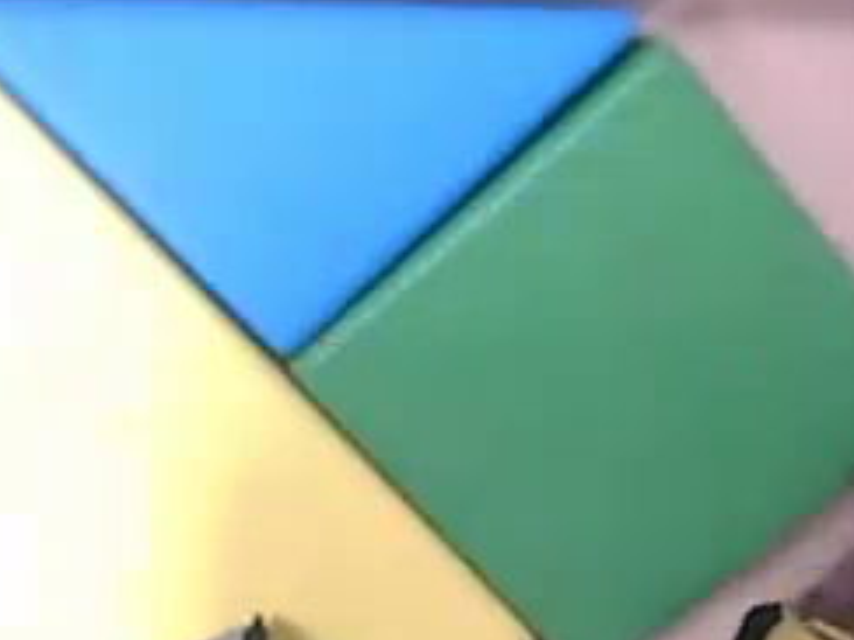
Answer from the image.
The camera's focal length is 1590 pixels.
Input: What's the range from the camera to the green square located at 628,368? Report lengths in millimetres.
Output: Looks like 117 millimetres.
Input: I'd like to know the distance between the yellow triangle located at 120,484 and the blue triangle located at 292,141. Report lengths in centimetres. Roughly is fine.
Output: Somewhere around 3 centimetres.
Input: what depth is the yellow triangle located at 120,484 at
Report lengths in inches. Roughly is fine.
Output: 5 inches, roughly.
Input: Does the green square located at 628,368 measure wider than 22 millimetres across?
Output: Yes
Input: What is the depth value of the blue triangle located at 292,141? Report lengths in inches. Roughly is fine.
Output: Looks like 4 inches.
